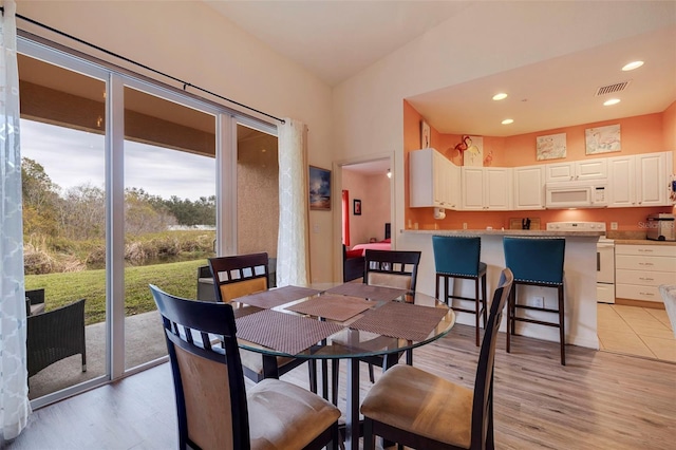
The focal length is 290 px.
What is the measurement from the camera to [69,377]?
204 cm

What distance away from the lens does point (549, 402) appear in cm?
186

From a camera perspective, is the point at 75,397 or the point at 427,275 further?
the point at 427,275

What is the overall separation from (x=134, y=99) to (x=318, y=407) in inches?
103

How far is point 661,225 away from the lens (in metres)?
3.98

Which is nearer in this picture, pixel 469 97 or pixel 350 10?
pixel 350 10

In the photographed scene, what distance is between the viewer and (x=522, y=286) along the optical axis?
2982 millimetres

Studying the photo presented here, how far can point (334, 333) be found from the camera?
3.83 ft

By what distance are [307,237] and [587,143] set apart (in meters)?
4.74

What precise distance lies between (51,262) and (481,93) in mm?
4424

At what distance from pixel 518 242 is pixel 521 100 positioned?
228cm

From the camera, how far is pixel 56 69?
1955mm

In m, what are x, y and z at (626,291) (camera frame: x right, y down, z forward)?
(3.92, 0.89, 3.93)

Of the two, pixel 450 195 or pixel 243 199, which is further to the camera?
pixel 450 195

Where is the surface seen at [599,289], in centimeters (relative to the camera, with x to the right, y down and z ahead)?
(370, 92, 410)

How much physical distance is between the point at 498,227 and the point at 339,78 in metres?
3.88

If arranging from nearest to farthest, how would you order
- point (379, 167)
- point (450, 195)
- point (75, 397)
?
point (75, 397), point (450, 195), point (379, 167)

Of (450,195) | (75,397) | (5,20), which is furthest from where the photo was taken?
(450,195)

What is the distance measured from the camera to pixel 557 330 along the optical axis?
112 inches

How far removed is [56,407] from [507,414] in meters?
2.84

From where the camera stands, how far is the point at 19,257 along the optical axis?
5.35 feet

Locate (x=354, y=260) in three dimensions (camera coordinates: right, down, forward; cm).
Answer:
(31, 67, 545)

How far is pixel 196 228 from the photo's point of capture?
108 inches
